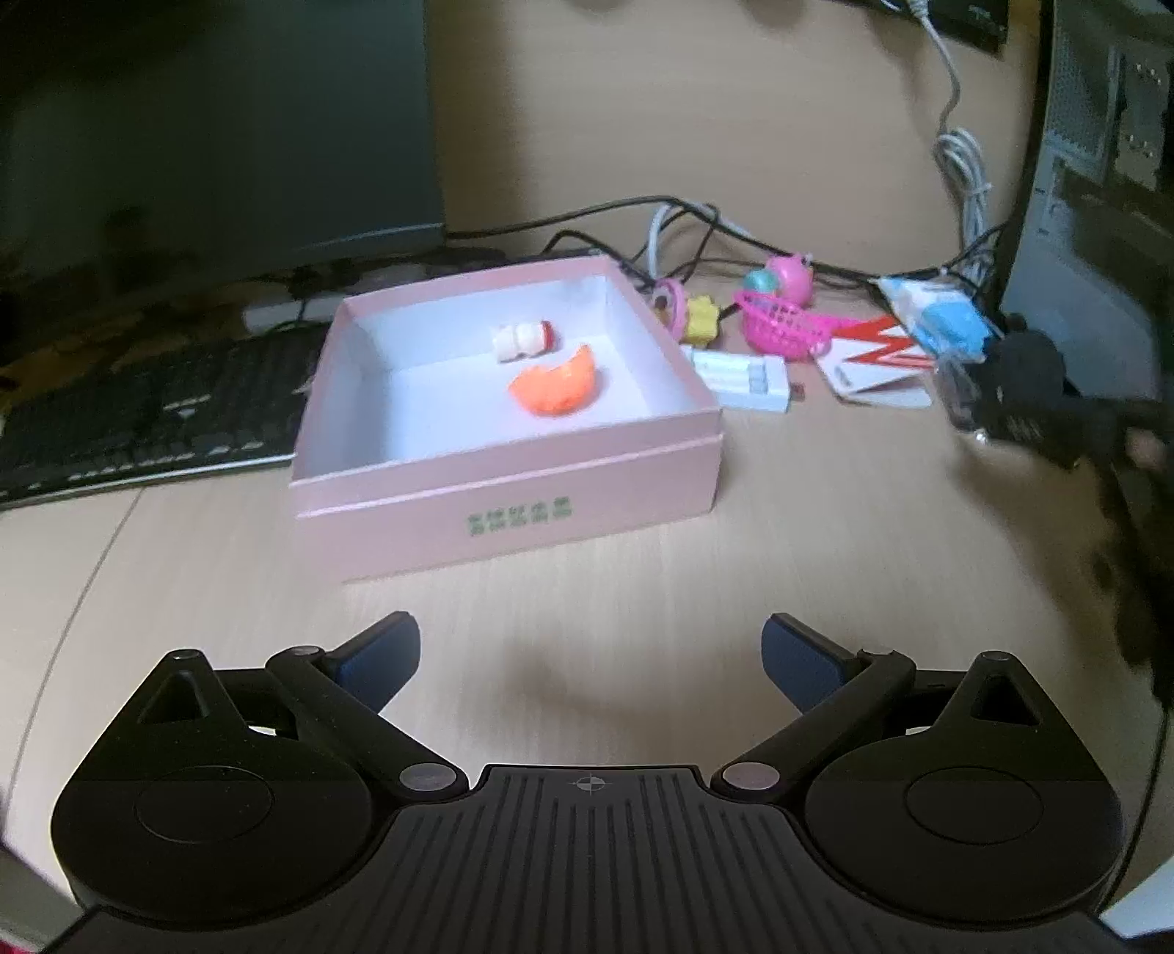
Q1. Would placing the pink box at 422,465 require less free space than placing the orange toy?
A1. No

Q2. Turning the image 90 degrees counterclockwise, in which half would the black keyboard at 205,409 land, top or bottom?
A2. Bottom

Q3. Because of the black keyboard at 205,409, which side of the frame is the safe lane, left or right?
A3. Right

